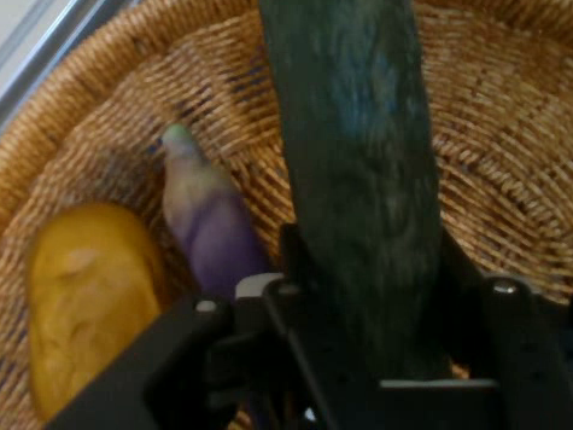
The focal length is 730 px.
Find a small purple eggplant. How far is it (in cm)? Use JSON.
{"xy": [204, 209], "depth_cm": 26.8}
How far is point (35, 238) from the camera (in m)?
0.257
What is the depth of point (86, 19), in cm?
38.0
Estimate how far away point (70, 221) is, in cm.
25.4
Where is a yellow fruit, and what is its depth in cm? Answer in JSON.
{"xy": [94, 269], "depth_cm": 24.6}
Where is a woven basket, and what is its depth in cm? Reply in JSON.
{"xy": [518, 38], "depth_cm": 24.0}
